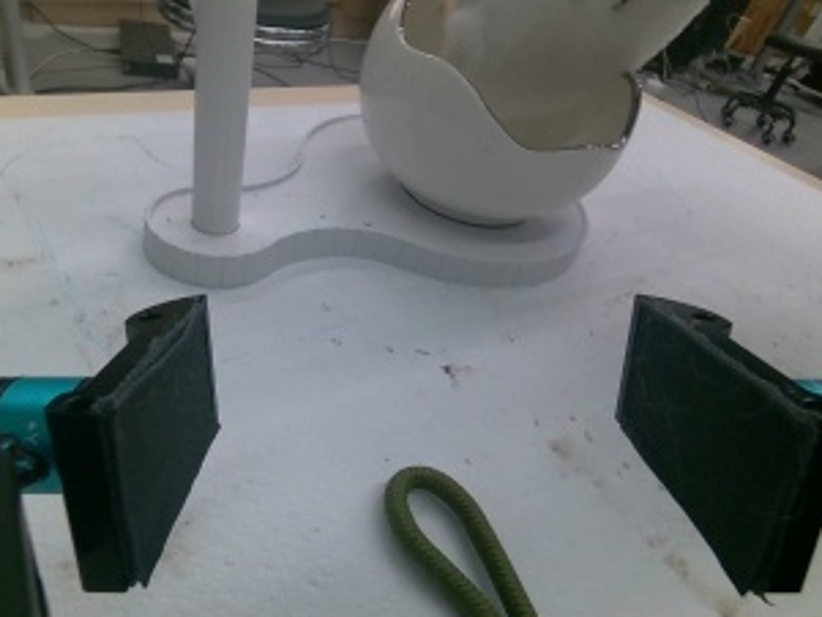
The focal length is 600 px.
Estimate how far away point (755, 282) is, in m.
0.357
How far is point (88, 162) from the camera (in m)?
0.298
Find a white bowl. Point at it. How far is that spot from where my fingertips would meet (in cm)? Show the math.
Where the fingertips would meet: at (416, 367), depth ≈ 11.4 cm
White bowl: at (495, 170), depth ≈ 25.9 cm
Forward = object depth - fingertip depth = 25.9 - 11.4 = 14.5 cm
Right of the fingertips ≈ 4.7 cm
Down from the fingertips ≈ -7.6 cm
Distance = sqrt(forward^2 + right^2 + down^2) = sqrt(14.5^2 + 4.7^2 + (-7.6)^2) = 17.0 cm
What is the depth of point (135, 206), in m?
0.277
